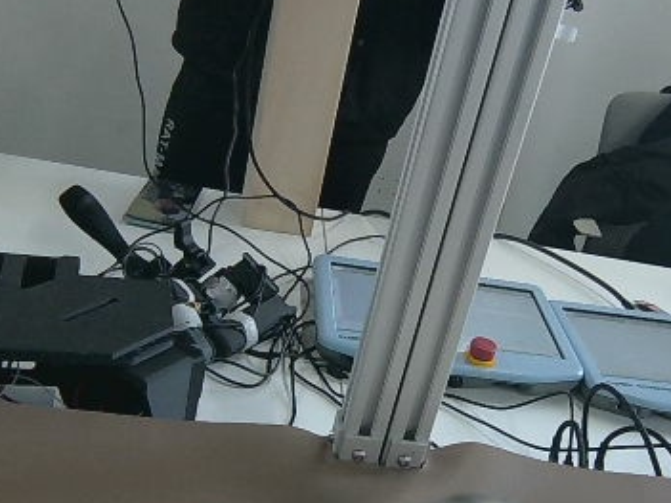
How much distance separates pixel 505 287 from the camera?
1.124 m

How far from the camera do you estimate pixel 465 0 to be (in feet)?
1.620

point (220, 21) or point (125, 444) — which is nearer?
point (125, 444)

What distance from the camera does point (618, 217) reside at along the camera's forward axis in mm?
2039

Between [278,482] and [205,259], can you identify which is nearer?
[278,482]

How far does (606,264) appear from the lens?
4.542 ft

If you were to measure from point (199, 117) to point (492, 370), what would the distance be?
803 millimetres

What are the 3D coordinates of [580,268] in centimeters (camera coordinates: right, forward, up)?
(36.3, 129.7, -2.5)

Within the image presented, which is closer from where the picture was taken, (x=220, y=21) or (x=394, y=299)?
(x=394, y=299)

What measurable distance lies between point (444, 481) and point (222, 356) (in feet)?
1.117

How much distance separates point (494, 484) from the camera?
63.1 centimetres

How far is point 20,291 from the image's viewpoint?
0.709m

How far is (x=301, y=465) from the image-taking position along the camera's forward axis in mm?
609

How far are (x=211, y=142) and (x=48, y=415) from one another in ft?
3.216

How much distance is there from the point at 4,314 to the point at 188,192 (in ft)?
2.003

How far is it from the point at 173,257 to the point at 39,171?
0.941 feet

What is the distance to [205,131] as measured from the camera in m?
1.542

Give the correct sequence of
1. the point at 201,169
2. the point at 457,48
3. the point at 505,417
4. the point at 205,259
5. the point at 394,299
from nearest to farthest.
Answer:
the point at 457,48, the point at 394,299, the point at 505,417, the point at 205,259, the point at 201,169

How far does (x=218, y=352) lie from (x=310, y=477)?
31.7 centimetres

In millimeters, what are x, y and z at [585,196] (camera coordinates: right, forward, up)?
(578, 2025, 129)

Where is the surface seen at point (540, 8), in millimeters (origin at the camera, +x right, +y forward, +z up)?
(113, 494, 134)

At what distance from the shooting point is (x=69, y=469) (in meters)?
0.564

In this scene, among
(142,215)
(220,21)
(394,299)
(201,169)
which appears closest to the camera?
(394,299)
